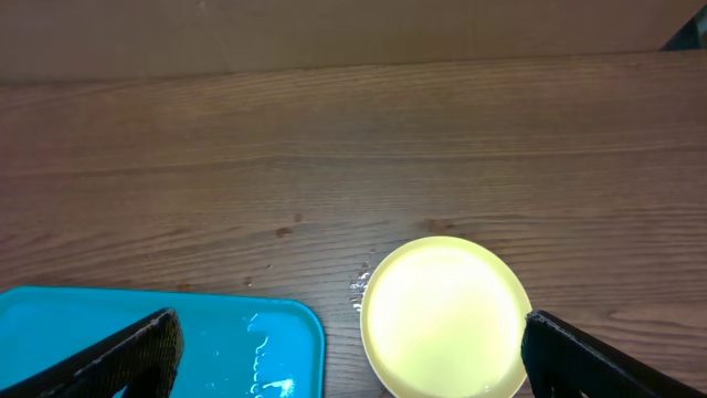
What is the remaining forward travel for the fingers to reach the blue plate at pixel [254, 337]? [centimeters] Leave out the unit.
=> 23.5
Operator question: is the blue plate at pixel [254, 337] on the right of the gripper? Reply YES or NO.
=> NO
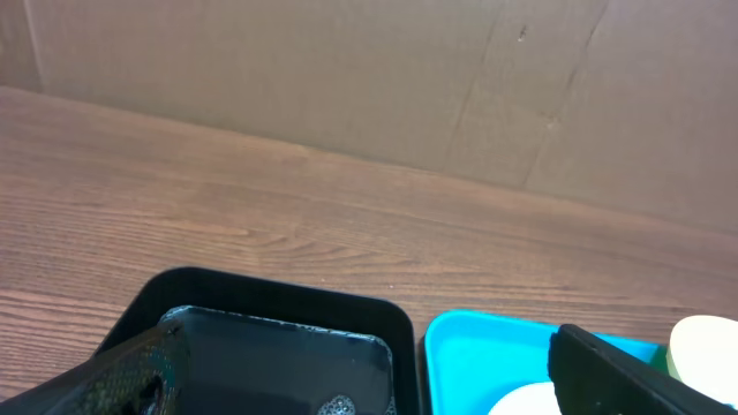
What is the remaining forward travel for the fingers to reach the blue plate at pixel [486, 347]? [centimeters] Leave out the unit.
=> 16.5
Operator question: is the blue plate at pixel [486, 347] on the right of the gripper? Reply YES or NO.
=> YES
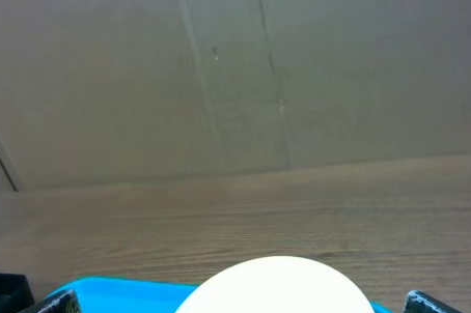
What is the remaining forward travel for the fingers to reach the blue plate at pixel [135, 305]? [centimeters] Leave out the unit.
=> 22.8
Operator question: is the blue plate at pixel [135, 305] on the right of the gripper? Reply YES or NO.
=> NO
